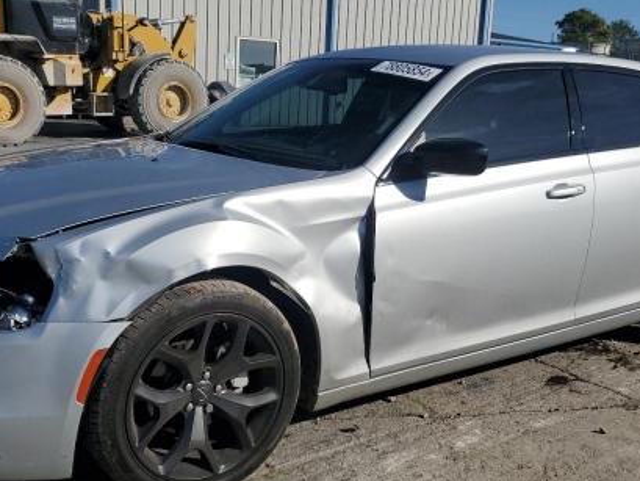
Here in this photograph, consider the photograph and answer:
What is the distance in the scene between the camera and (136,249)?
8.48 feet

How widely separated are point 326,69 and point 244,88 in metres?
0.55

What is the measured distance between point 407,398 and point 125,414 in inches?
61.1

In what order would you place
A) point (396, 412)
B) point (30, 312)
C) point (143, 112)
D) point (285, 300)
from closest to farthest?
point (30, 312), point (285, 300), point (396, 412), point (143, 112)

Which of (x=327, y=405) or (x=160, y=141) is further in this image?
(x=160, y=141)

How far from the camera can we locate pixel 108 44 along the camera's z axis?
588 inches

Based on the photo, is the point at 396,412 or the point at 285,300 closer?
the point at 285,300

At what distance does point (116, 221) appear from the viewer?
2642mm

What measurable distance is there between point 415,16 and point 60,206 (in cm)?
2391

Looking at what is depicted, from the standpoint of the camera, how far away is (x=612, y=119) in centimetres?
409

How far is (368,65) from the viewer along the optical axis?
12.8ft

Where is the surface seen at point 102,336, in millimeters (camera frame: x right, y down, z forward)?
(-653, 287, 2504)

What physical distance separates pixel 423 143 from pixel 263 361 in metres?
1.08

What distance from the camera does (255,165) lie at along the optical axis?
333 centimetres

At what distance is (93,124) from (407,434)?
54.6 ft

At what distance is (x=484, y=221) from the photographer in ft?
11.2

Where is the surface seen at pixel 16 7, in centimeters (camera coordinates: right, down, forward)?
(-489, -375, 1354)

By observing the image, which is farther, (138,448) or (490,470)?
(490,470)

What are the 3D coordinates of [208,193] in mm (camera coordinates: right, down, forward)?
(-385, -162, 2906)

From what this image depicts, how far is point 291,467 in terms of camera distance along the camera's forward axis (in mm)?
3106

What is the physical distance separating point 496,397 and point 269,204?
5.22ft

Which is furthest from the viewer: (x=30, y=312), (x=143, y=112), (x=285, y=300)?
(x=143, y=112)

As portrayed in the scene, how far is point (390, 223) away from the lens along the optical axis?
3.16 metres
